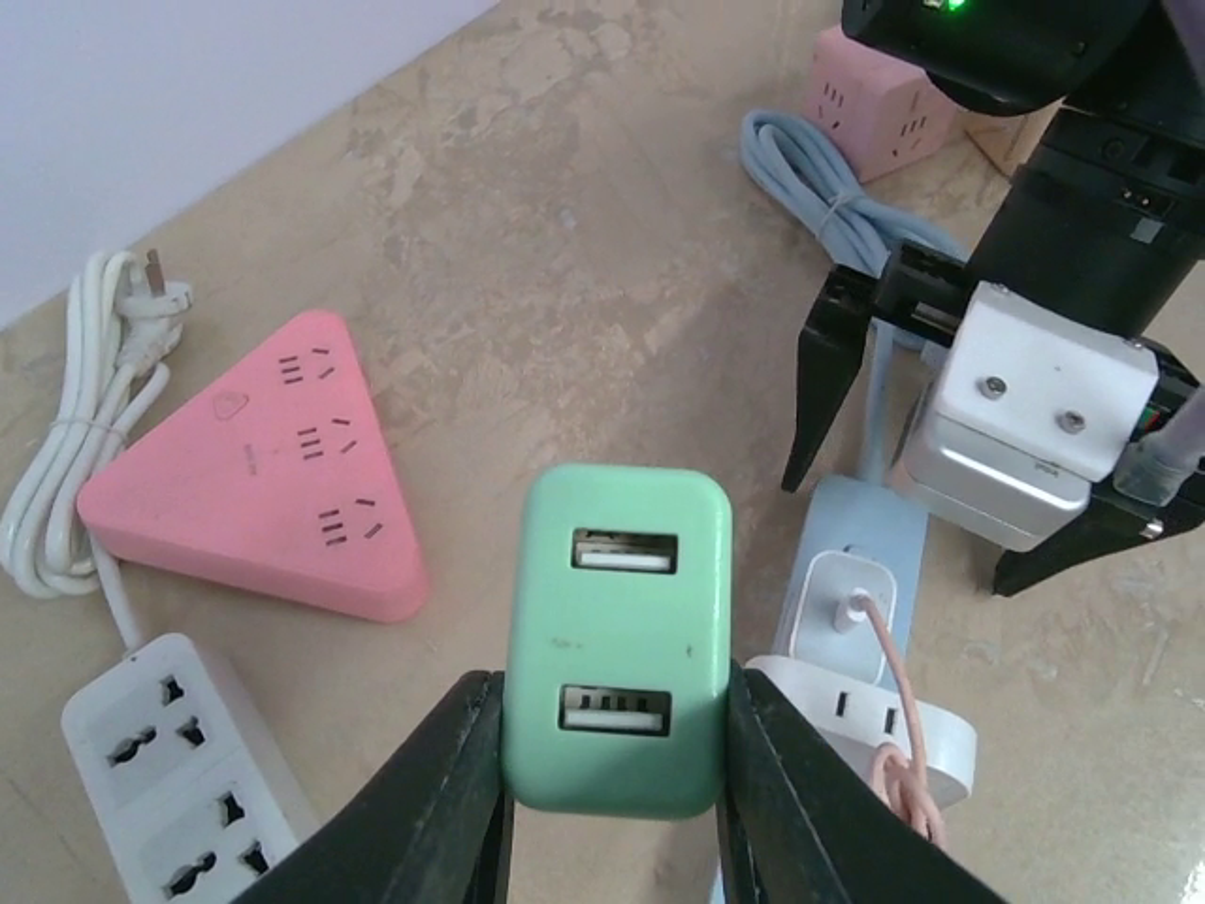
If I drew a straight line from the white adapter seen at (x=198, y=801) to the mint-green USB charger plug seen at (x=622, y=622), how long would it be, in cm? Leave out the unit. 22.8
Before I do anything, I need to know how wide the mint-green USB charger plug is. Answer in cm. Leave out the unit. 2.5
How long is the mint-green USB charger plug please, in cm? Leave out the unit. 3.9
